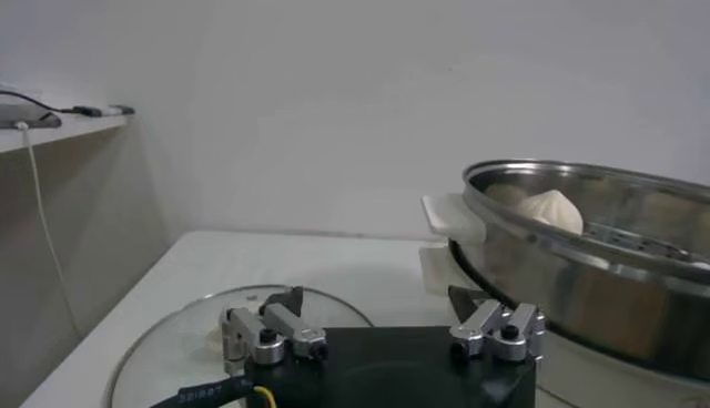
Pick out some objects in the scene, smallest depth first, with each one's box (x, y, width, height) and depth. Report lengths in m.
stainless steel steamer pot: [459, 160, 251, 220]; 0.217 m
white steamed bun: [517, 190, 67, 45]; 0.396 m
glass pot lid: [108, 285, 264, 123]; 0.409 m
gray electronic device: [0, 104, 62, 25]; 0.462 m
white wall shelf: [0, 115, 128, 38]; 0.489 m

